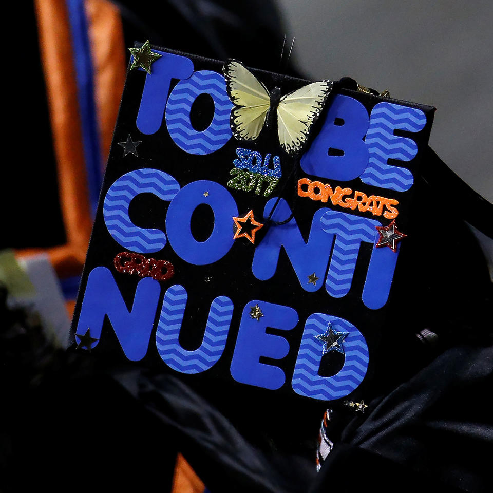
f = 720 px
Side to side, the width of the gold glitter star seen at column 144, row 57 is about 25 millimeters.
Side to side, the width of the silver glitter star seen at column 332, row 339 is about 24 millimeters.
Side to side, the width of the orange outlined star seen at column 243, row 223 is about 22 millimeters.
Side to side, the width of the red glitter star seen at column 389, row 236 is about 24 millimeters.
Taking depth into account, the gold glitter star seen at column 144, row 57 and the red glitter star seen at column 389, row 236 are 234 millimeters apart.
